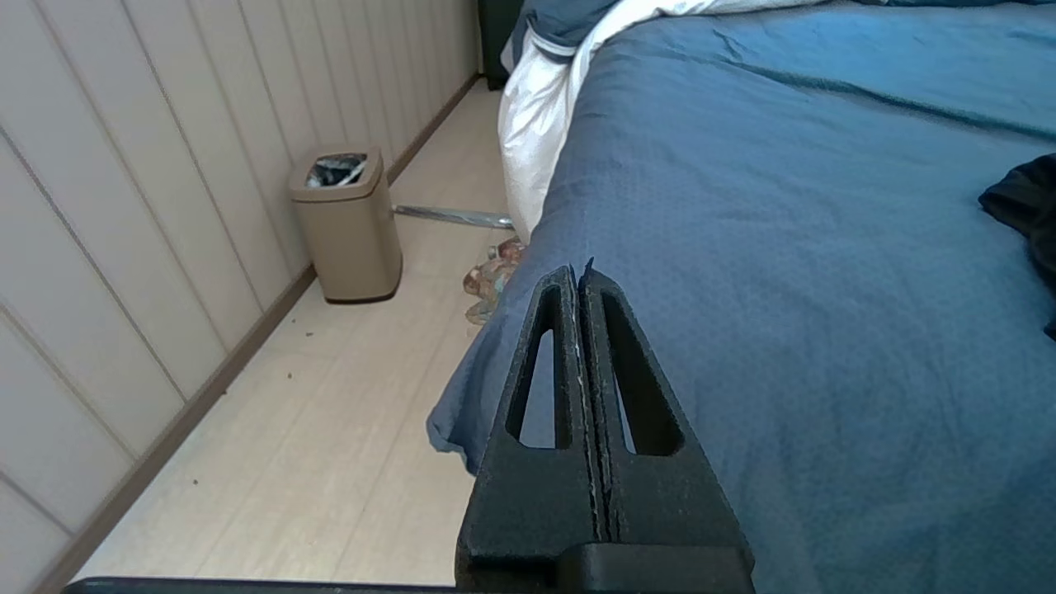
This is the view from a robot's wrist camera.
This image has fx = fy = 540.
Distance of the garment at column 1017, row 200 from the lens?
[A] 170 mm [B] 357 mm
[B] 357 mm
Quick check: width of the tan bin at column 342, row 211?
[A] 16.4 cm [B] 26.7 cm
[A] 16.4 cm
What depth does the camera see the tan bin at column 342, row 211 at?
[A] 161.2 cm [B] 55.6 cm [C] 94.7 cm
[C] 94.7 cm
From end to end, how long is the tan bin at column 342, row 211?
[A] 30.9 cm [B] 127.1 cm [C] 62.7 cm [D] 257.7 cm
[A] 30.9 cm
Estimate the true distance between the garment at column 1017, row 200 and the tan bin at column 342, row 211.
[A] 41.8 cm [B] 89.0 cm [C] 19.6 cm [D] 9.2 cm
[B] 89.0 cm
